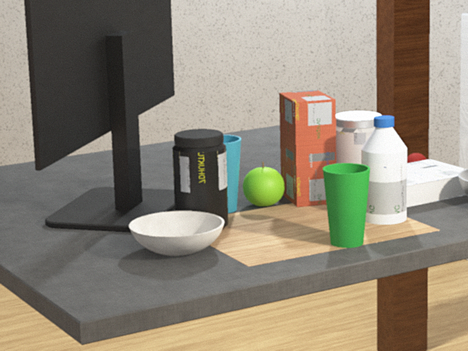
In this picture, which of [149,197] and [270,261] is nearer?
[270,261]

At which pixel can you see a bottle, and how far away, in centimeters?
[385, 173], 187.7 centimeters

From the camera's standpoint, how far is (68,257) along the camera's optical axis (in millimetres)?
1784

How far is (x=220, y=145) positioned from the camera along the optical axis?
1862 mm

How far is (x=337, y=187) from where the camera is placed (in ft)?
5.78

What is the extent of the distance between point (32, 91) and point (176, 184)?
0.931 feet

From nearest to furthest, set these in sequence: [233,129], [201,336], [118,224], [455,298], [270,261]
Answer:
[270,261]
[118,224]
[201,336]
[455,298]
[233,129]

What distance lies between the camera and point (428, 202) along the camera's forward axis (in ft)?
6.59

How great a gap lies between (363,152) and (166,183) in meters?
0.42

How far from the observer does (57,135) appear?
1.76 metres

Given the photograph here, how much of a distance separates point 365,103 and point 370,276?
2883mm

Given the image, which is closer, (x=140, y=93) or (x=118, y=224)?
(x=118, y=224)

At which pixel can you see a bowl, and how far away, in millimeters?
(177, 227), 1849 millimeters

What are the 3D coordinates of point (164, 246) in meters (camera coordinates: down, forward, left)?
(0.096, 1.740, 0.094)

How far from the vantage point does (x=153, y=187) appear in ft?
7.07

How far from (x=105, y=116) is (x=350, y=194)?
0.41 m

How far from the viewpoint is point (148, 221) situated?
6.028ft

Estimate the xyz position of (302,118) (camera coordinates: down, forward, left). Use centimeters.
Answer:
(-8.8, 197.3, -10.5)

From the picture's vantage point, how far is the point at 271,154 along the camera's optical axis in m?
2.37
